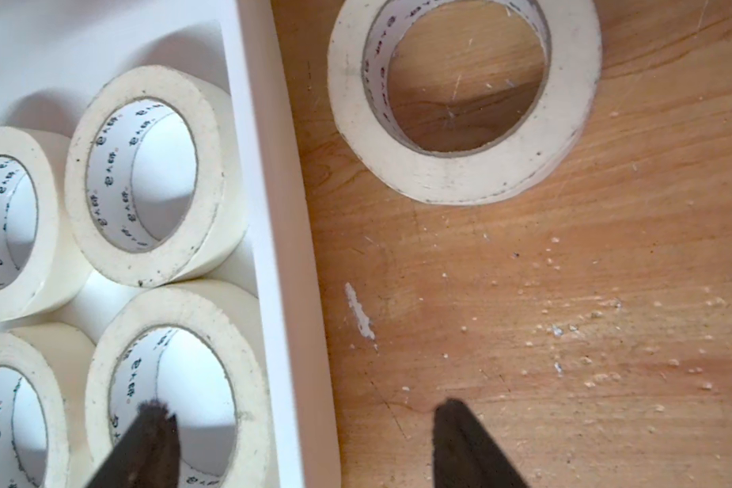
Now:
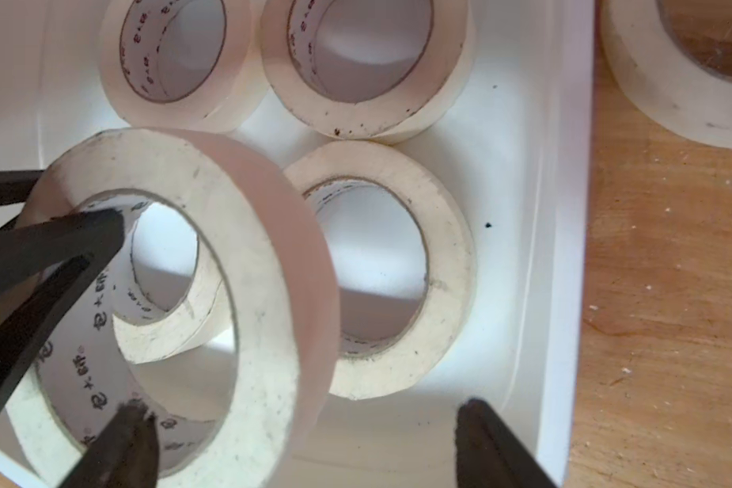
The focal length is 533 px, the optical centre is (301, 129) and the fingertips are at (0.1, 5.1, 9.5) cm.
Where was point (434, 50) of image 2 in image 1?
[202, 184]
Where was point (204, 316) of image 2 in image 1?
out of view
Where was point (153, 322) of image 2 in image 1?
out of view
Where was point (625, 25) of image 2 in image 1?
[345, 123]
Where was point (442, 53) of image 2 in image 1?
[209, 185]
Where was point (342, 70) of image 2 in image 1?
[155, 213]
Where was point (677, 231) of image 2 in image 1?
[456, 294]
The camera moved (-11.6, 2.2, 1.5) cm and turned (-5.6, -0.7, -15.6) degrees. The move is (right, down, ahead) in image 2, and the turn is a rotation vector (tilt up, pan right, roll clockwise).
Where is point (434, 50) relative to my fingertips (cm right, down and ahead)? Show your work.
Same point in image 1: (202, 184)
Lens distortion: small
Without the rotation = (202, 184) rotated by (5.6, 0.7, 15.6) degrees = (205, 105)
Parallax in x = 205 - 434 = -229 px
Pixels from centre = 205 - 301 = -96 px
Depth = (focal length * move right - pixels from centre * move ahead) / parallax = (533 * (-11.6) - (-96) * 1.5) / (-229) = (-6182.8 - (-144)) / (-229) = -6038.8 / (-229) = 26.4 cm
Right of the camera ~ 6.6 cm
Down from the camera ~ -3.7 cm
Offset = (right, down, depth) - fingertips = (6.6, -3.7, 26.4) - (0.1, 5.1, 9.5) = (6.5, -8.8, 16.9) cm
Is that point where the fingertips would close? no
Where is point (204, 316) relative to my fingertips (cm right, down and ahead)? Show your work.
Same point in image 1: out of view, so can't triangulate
Estimated depth ~ 29.3 cm
Right of the camera ~ -5.3 cm
Down from the camera ~ 9.6 cm
Offset = (right, down, depth) - fingertips = (-5.3, 9.6, 29.3) - (0.1, 5.1, 9.5) = (-5.4, 4.5, 19.8) cm
Is that point where the fingertips would close? no
